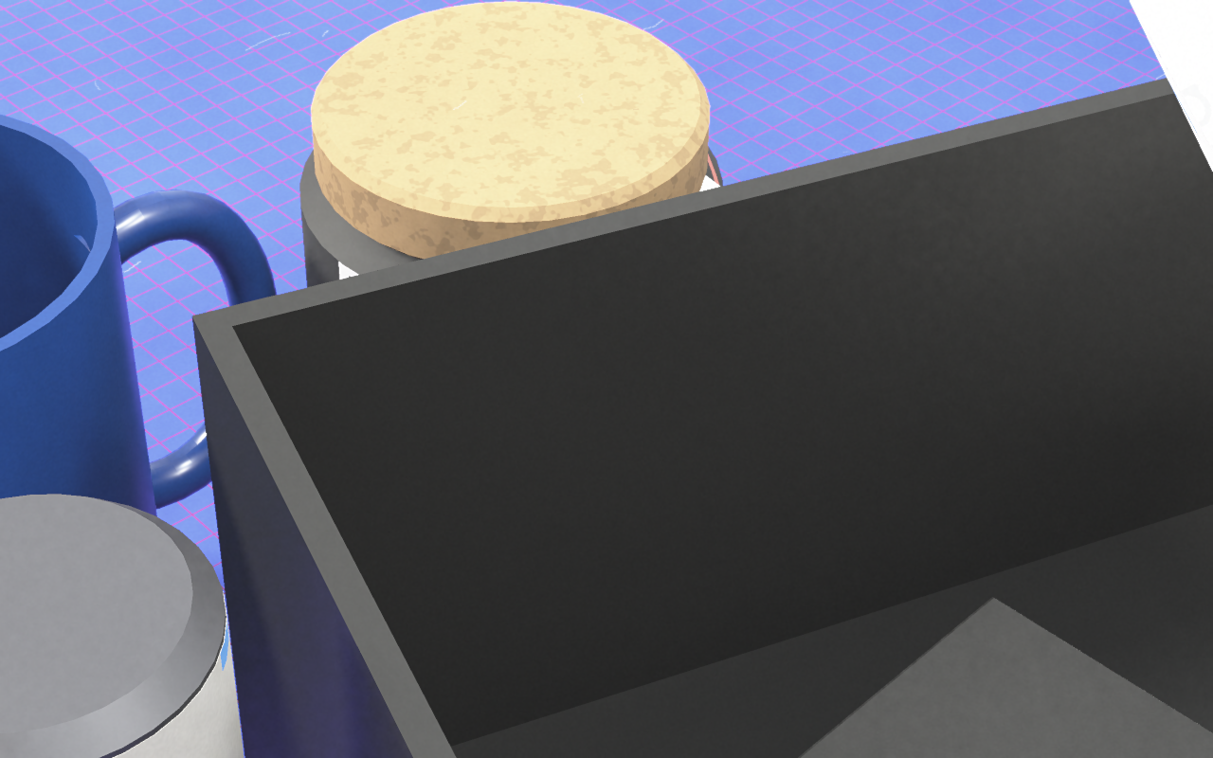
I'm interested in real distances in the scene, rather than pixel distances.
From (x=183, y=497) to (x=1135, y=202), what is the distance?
204 millimetres

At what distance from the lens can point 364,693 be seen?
33.2 centimetres

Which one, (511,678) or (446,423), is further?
(511,678)

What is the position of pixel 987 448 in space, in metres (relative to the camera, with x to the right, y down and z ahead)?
(0.078, 0.014, 0.483)

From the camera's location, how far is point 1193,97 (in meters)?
0.253

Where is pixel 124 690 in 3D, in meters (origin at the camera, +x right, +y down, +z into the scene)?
(-0.062, 0.040, 0.302)

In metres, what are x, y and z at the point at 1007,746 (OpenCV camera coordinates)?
(0.075, 0.069, 0.439)

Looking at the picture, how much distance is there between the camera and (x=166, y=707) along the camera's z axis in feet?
0.997

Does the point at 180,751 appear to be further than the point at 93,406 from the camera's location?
No

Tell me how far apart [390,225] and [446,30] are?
59 mm

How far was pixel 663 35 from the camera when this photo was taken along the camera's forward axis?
687mm

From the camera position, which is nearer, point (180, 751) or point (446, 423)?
point (180, 751)

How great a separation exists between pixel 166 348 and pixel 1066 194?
0.232 meters

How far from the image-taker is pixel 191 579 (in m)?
0.318

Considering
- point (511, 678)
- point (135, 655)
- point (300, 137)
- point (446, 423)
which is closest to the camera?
point (135, 655)

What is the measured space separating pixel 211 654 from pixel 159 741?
0.014 meters

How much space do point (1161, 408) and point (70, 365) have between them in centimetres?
23.0

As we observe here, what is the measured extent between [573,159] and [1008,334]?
0.094 meters

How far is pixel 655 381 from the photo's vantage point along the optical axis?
0.431 meters

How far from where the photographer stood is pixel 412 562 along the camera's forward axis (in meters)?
0.433

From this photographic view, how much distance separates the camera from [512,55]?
1.559ft

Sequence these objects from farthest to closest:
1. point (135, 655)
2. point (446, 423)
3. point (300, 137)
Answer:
point (300, 137) > point (446, 423) > point (135, 655)

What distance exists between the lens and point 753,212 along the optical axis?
1.366 ft
